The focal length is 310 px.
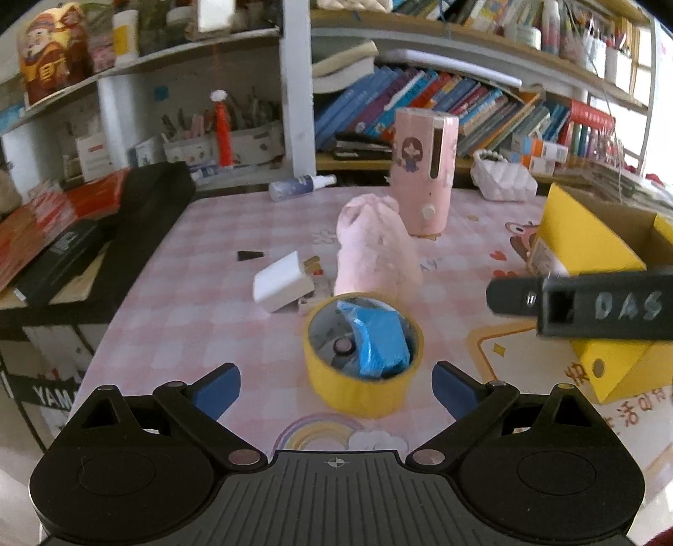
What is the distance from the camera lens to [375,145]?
56.9 centimetres

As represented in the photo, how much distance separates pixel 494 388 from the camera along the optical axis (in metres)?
0.091

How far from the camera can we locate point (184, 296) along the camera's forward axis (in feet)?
1.045

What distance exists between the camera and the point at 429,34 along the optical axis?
1.483 ft

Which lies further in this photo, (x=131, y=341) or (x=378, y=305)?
(x=131, y=341)

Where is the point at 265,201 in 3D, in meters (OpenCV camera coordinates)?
(-0.123, -0.150, 0.509)

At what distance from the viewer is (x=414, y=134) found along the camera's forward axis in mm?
333

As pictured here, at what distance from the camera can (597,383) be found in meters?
0.203

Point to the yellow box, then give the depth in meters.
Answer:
[589,235], 0.233 meters

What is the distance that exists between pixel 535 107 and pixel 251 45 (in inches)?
26.22

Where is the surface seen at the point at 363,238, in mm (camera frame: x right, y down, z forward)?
(21, -42, 254)

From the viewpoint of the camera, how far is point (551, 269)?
304 mm

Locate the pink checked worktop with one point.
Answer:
[202,303]

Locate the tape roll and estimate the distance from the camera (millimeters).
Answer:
(363, 357), 193 millimeters

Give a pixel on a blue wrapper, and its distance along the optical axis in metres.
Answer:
(377, 340), 0.190 metres

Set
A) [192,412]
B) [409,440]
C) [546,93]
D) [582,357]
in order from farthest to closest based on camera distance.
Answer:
[546,93] → [582,357] → [409,440] → [192,412]

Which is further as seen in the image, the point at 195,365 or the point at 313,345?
the point at 195,365

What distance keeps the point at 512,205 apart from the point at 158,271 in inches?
23.69

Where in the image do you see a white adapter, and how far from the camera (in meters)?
(284, 286), 0.279 meters

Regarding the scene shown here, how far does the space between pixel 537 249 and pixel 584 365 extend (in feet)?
0.524

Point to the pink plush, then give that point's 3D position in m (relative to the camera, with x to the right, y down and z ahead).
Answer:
(374, 252), at (0.029, -0.030, 0.252)

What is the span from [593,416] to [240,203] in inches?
21.12

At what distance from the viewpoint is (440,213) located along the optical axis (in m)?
0.394
